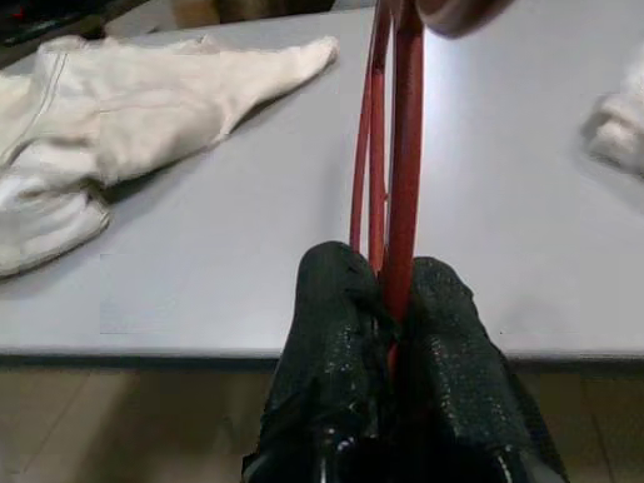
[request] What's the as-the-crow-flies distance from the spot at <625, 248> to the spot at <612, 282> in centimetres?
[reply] about 2.8 cm
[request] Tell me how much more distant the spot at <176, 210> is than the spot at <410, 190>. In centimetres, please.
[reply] about 27.8 cm
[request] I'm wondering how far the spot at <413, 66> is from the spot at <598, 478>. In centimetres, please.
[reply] about 94.4 cm
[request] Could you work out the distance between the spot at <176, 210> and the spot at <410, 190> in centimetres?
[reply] about 30.0 cm
